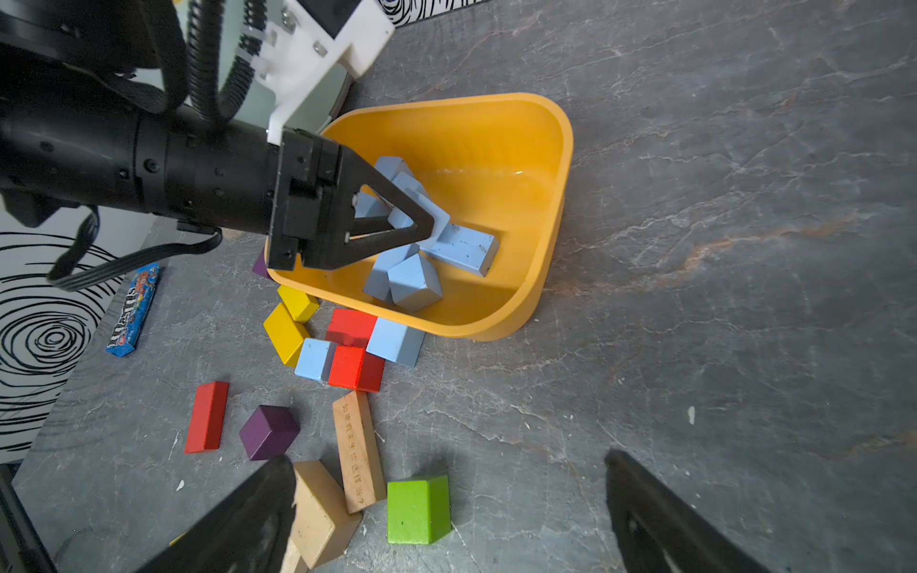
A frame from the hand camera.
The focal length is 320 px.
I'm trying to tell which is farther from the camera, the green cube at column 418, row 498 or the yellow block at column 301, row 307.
yellow block
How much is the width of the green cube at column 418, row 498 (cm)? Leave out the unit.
3.8
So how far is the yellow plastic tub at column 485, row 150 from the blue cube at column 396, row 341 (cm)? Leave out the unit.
16.4
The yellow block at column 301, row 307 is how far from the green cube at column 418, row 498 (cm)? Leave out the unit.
20.3
